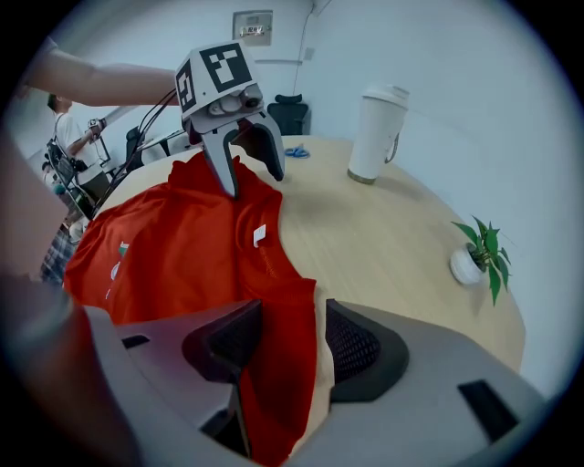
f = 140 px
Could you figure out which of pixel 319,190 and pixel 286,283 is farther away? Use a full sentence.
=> Of pixel 319,190 and pixel 286,283, the one with the larger depth is pixel 319,190.
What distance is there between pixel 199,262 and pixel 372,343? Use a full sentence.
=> Pixel 372,343 lies at a distance from pixel 199,262 of about 6.4 in.
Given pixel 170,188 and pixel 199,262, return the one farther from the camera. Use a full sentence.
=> Of pixel 170,188 and pixel 199,262, the one farther from the camera is pixel 170,188.
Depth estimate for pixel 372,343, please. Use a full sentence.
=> The distance from the camera to pixel 372,343 comes out to 1.8 in.
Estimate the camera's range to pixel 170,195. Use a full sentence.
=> Judging by eye, pixel 170,195 is 7.3 in from the camera.
